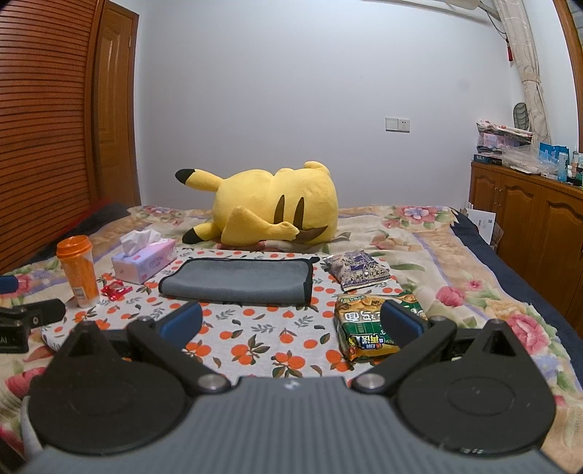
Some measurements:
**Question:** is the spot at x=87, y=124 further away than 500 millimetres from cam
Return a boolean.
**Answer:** True

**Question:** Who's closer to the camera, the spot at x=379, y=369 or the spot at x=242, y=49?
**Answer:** Between the spot at x=242, y=49 and the spot at x=379, y=369, the nearer to the camera turns out to be the spot at x=379, y=369.

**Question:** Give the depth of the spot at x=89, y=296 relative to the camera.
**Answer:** The scene depth at the spot at x=89, y=296 is 416 millimetres.

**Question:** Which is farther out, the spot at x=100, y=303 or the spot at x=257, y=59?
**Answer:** Of the two, the spot at x=100, y=303 and the spot at x=257, y=59, the farther is the spot at x=257, y=59.

